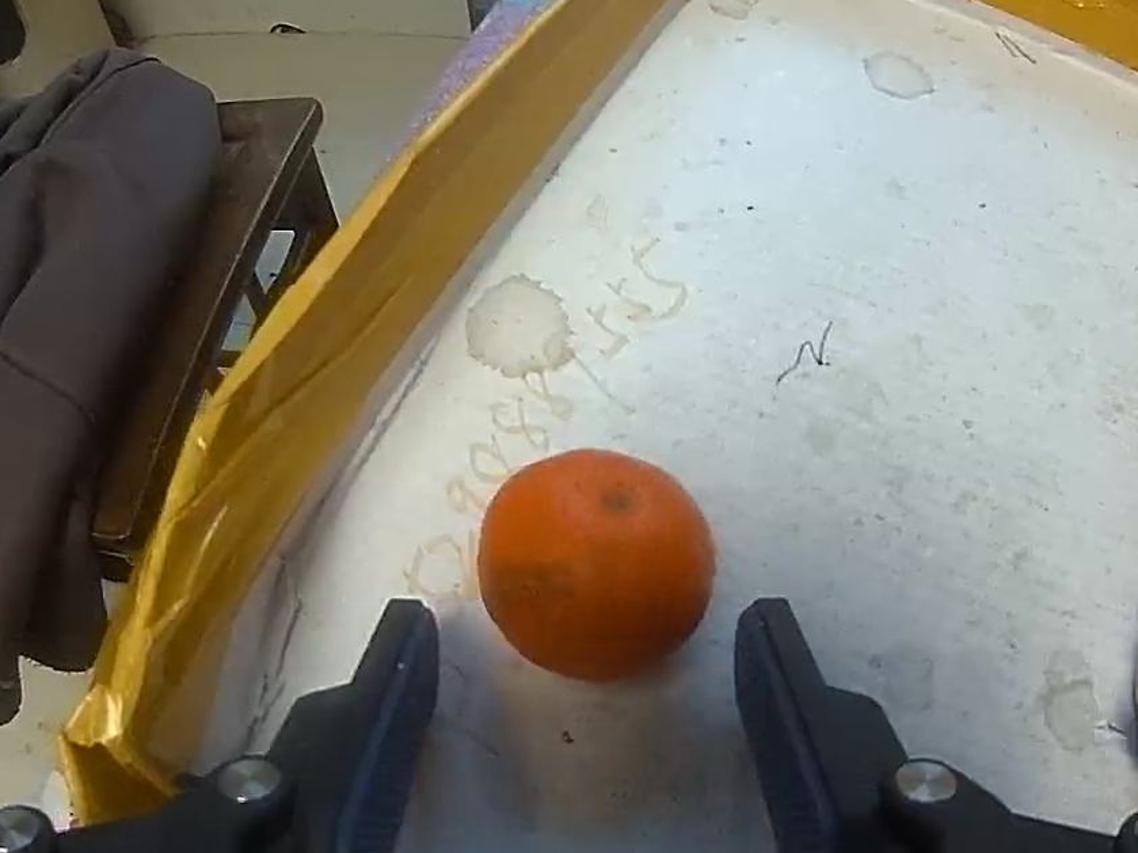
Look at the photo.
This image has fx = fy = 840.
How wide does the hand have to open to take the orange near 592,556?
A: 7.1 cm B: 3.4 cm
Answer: B: 3.4 cm
